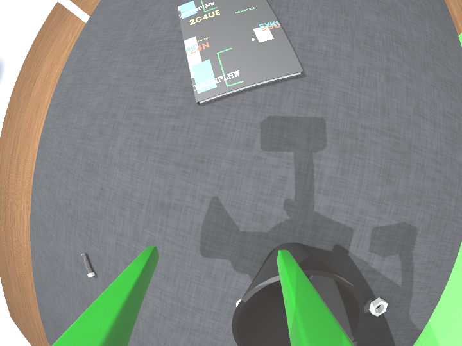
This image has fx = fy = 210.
(1) How much left-right adjustment before the fingers are lined up with the bolt at <88, 266>? Reply in plain English.
Solution: Something like 9 in to the left.
(2) How much left-right adjustment before the fingers are lined up with the nut at <380, 309>? Reply in plain English.
Solution: Something like 7 in to the right.
(3) How much left-right adjustment before the fingers are lined up with the point at <318, 28>? Reply in plain English.
Solution: Something like 4 in to the right.
(4) How much left-right adjustment before the fingers are lined up with the point at <70, 284>? Reply in plain English.
Solution: Something like 12 in to the left.
(5) How far off are the gripper fingertips from the cup at <269, 305>? Reply in plain English.
Solution: approx 4 in
